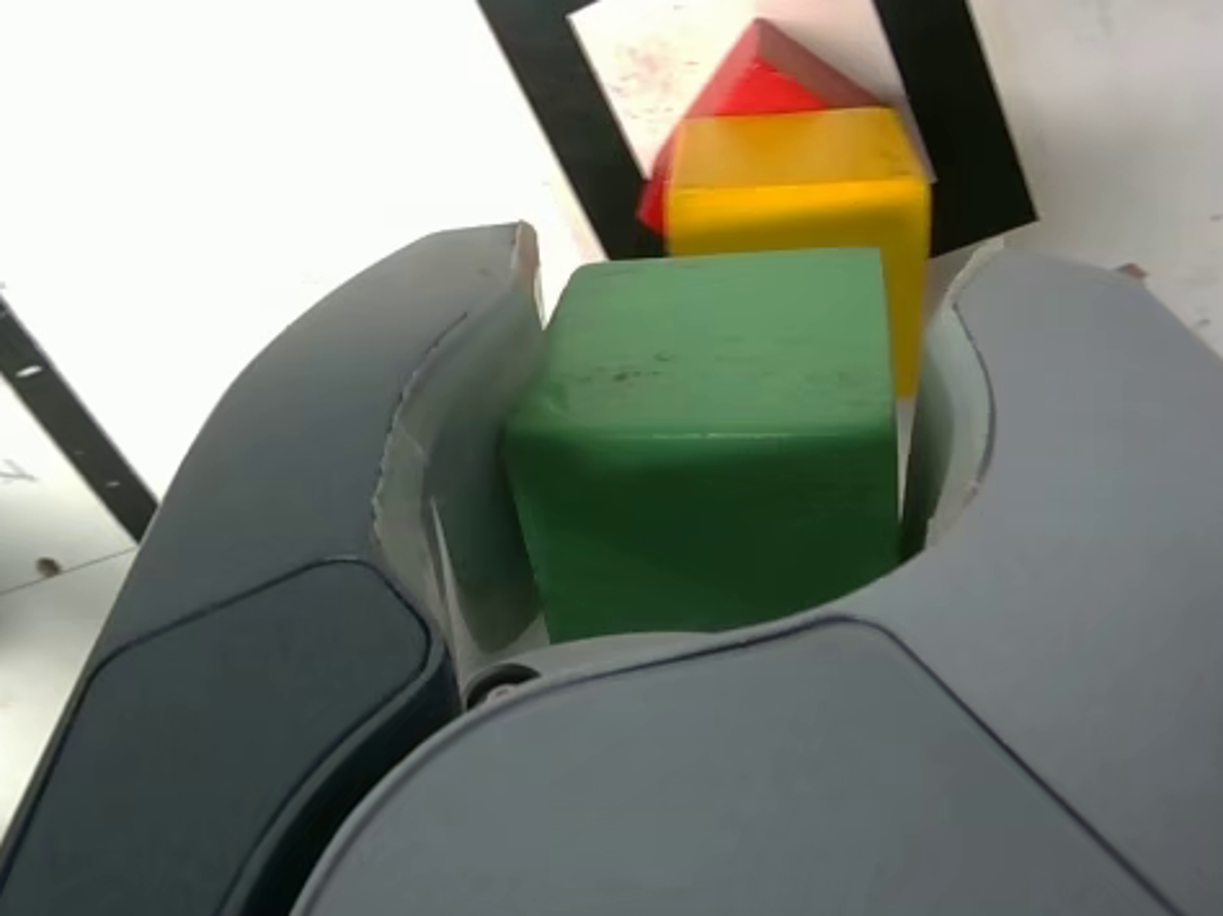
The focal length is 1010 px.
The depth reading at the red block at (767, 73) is 188 mm.
